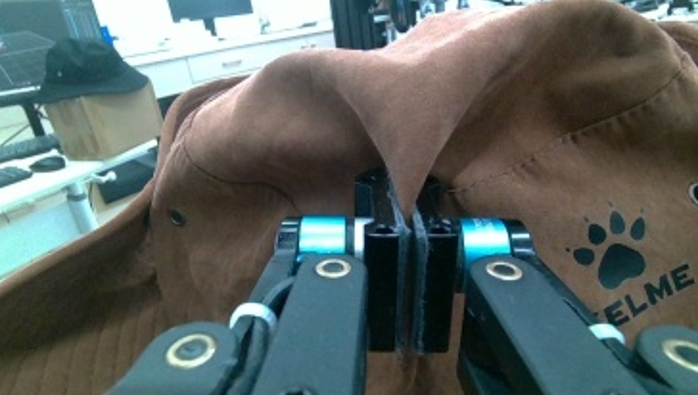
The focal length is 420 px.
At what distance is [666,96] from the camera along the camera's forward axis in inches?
4.24

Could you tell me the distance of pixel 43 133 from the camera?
1.48 m

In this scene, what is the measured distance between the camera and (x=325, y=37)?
312.0 cm

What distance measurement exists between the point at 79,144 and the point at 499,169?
4.405ft

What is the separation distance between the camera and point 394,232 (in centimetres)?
8.5

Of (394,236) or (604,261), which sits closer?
(394,236)

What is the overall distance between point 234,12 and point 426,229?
10.552 ft

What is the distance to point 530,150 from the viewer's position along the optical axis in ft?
0.38

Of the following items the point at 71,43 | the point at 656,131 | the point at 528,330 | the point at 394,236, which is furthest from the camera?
the point at 71,43

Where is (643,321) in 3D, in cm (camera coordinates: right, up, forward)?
(8.1, -3.4, 11.4)

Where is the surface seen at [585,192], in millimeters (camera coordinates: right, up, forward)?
(66, 1, 115)

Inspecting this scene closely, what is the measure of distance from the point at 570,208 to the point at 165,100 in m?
2.55

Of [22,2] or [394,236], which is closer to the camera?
[394,236]

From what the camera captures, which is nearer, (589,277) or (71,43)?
(589,277)

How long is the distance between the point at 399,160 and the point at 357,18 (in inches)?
41.30

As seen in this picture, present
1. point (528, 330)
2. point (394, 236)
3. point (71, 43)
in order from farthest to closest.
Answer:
1. point (71, 43)
2. point (394, 236)
3. point (528, 330)

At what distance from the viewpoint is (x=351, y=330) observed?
0.193 ft

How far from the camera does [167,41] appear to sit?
101.94 inches

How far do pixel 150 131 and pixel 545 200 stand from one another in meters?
1.39

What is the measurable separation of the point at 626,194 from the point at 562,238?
23mm

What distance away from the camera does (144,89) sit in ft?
4.20

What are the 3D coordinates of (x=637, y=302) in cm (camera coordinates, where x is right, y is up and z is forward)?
(8.0, -2.9, 11.4)

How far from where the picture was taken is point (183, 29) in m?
2.73
